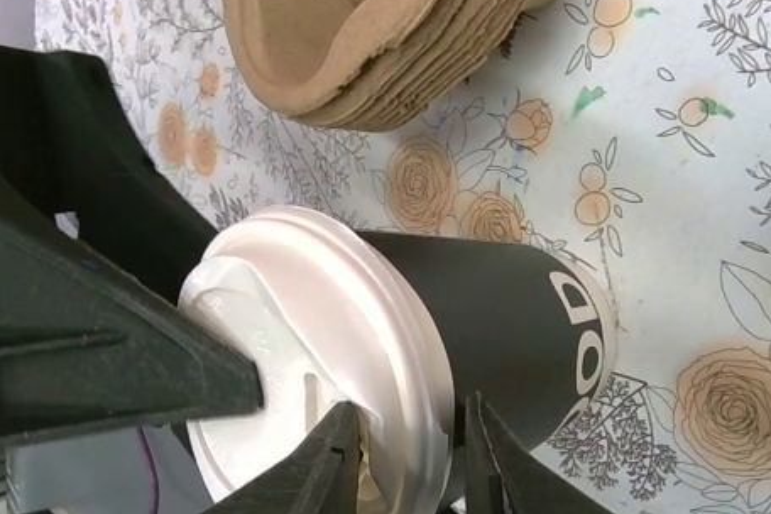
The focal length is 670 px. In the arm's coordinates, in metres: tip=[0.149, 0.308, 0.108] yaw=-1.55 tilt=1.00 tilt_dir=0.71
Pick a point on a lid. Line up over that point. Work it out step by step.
Lid: at (289, 288)
Spot straight below the gripper: (531, 384)
Error right in the image ≈ -0.016 m
Error up in the image ≈ 0.030 m
Image right, in the arm's axes = (cos(yaw), sin(yaw)) = (cos(-1.55), sin(-1.55)) = (0.021, -1.000)
Image up, in the arm's axes = (-sin(yaw), cos(yaw)) = (1.000, 0.021)
Move = error right * image right + error up * image up = -0.016 * (0.021, -1.000) + 0.030 * (1.000, 0.021) = (0.030, 0.017) m
Goal = tip + move = (0.149, 0.308) + (0.030, 0.017) = (0.179, 0.325) m
Length of the move = sqrt(0.030^2 + 0.017^2) = 0.034 m
Lined up to begin with (within 0.02 m)? 0.034 >= 0.02, so no
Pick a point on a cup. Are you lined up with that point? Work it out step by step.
Cup: at (398, 325)
Spot straight below the gripper: (531, 384)
Error right in the image ≈ 0.005 m (as if seen from straight overhead; perspective puts the point's pixel left of the landing spot)
Error up in the image ≈ 0.023 m
Image right, in the arm's axes = (cos(yaw), sin(yaw)) = (cos(-1.55), sin(-1.55)) = (0.021, -1.000)
Image up, in the arm's axes = (-sin(yaw), cos(yaw)) = (1.000, 0.021)
Move = error right * image right + error up * image up = 0.005 * (0.021, -1.000) + 0.023 * (1.000, 0.021) = (0.023, -0.005) m
Goal = tip + move = (0.149, 0.308) + (0.023, -0.005) = (0.172, 0.303) m
Length of the move = sqrt(0.023^2 + (-0.005)^2) = 0.024 m
Lined up (within 0.02 m)? 0.024 >= 0.02, so no
